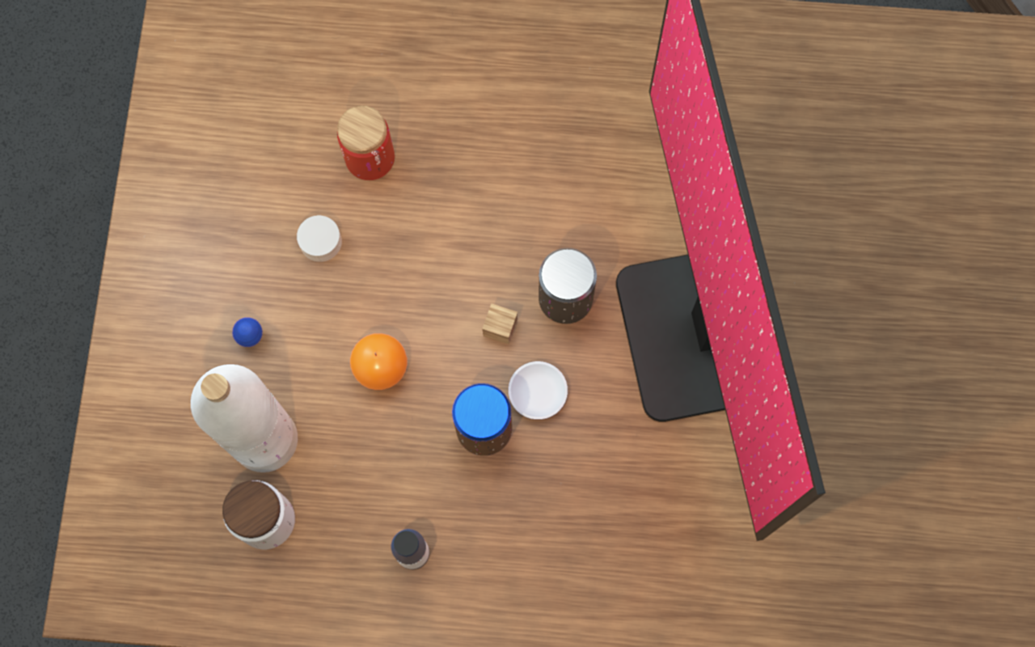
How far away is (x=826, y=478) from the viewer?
1844mm

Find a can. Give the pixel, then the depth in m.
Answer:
(483, 419), 1.756 m

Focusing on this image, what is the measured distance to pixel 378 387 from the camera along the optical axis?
1.840m

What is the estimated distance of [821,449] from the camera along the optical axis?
1854mm

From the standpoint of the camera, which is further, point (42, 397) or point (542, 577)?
point (42, 397)

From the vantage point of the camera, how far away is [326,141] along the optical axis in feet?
6.483

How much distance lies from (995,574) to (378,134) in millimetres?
982

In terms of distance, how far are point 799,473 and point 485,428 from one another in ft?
1.590

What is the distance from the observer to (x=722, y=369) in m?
1.690

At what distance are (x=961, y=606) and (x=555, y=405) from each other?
577 mm

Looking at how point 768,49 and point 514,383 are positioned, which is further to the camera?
point 768,49

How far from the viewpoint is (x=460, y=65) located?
2.006 m

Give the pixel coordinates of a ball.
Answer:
(247,331)

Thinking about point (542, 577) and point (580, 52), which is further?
point (580, 52)

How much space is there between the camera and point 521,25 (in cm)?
202.2

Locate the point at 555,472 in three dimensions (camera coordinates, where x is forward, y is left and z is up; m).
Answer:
(1.849, -0.049, -0.195)

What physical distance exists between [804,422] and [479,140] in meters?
0.790

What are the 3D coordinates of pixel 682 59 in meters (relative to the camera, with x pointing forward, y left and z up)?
(1.578, -0.184, 0.295)

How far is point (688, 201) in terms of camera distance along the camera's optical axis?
170.4cm
